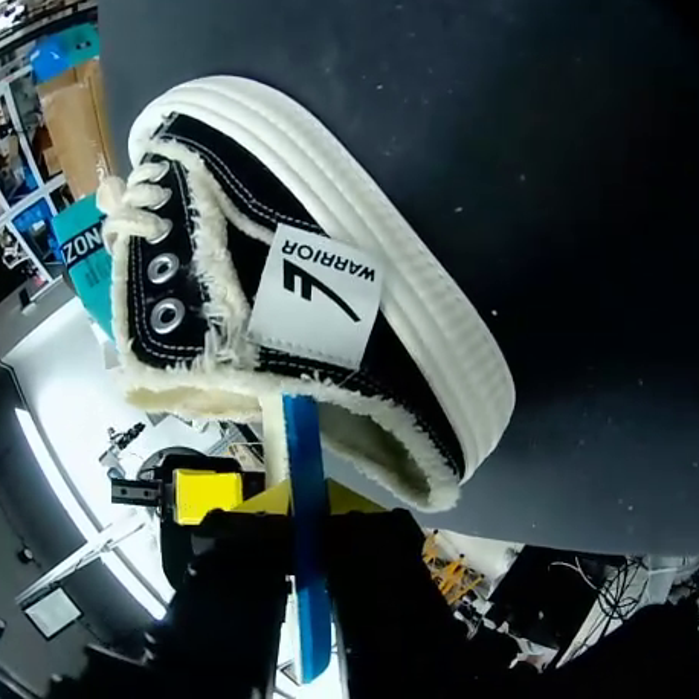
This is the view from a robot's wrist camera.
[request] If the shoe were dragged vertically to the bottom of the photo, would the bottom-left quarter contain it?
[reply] Yes.
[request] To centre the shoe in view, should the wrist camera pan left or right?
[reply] Left.
